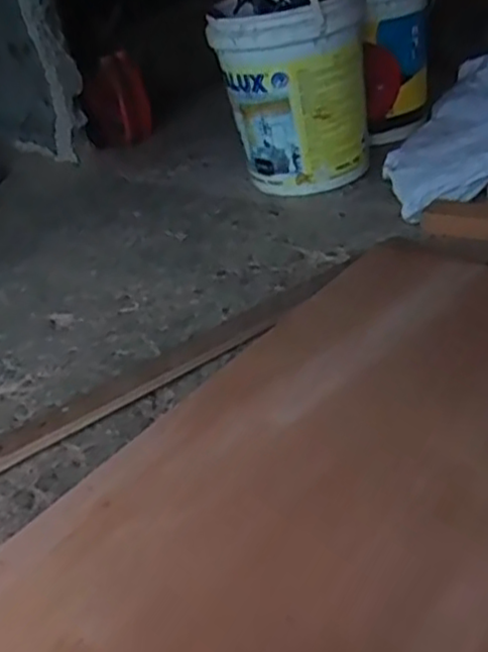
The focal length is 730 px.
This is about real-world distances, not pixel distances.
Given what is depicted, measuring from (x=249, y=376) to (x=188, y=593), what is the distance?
11.81 inches

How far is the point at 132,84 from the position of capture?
1826 millimetres

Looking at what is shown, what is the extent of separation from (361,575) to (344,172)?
102.1 centimetres

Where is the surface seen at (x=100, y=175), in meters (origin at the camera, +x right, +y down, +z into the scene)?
(-0.338, -0.356, 1.711)

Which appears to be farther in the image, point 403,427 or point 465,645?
point 403,427

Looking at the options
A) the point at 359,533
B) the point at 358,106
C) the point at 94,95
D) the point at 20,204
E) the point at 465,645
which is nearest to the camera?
the point at 465,645

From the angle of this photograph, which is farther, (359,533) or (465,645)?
(359,533)

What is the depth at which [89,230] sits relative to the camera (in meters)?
1.446

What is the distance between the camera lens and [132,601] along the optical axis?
596 mm

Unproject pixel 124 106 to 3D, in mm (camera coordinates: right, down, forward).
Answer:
(-303, -558, 1837)

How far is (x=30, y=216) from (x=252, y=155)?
1.645ft

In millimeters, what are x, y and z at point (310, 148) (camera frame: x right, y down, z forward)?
(128, -344, 1401)

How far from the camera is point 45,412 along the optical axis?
97.4 cm

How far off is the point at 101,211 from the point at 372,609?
3.696 feet

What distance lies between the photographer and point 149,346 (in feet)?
3.570

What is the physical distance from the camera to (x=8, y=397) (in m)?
1.042

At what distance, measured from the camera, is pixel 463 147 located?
1.247 meters

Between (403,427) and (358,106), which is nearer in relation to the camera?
(403,427)

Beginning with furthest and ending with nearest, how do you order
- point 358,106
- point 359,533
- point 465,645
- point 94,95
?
point 94,95 > point 358,106 > point 359,533 > point 465,645

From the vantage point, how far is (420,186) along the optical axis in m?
1.290

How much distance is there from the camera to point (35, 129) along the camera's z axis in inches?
70.76

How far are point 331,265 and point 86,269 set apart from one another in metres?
0.440

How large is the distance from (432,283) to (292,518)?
15.94 inches
